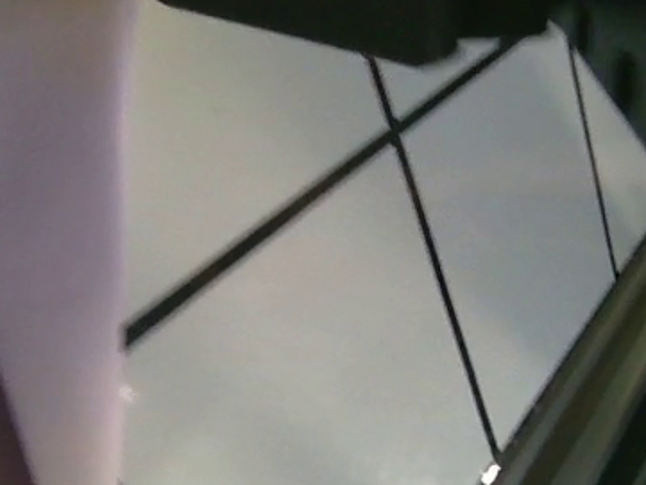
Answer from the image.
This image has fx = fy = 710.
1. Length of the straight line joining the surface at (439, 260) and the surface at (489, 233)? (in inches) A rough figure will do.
1 in
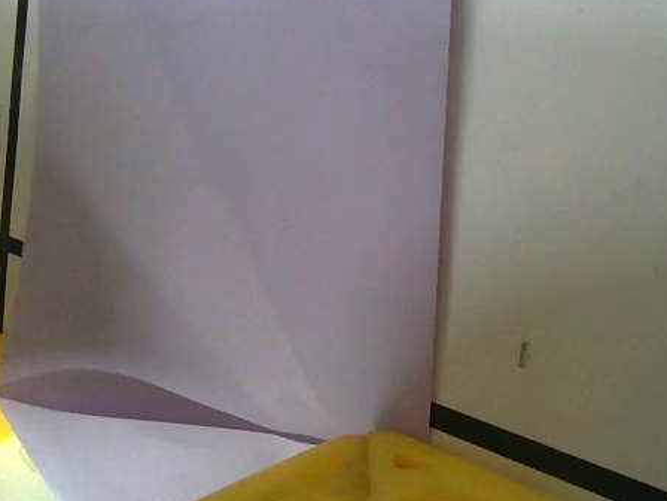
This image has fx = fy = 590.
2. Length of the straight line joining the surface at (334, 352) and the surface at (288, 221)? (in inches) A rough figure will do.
1 in
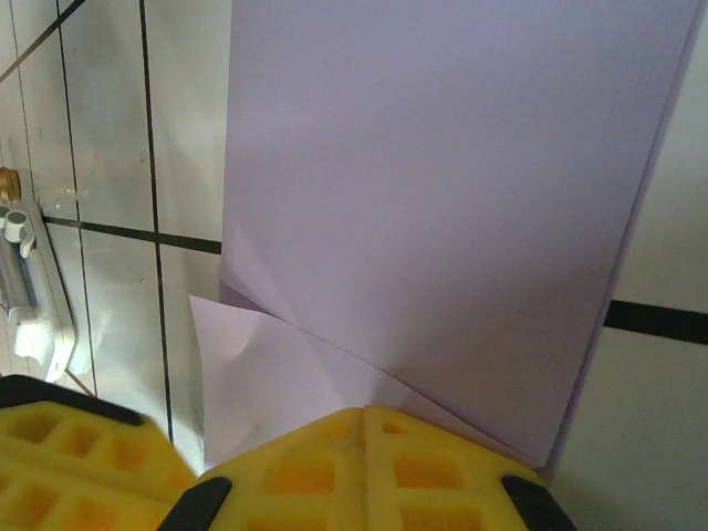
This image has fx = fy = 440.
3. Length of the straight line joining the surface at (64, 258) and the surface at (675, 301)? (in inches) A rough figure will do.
12 in
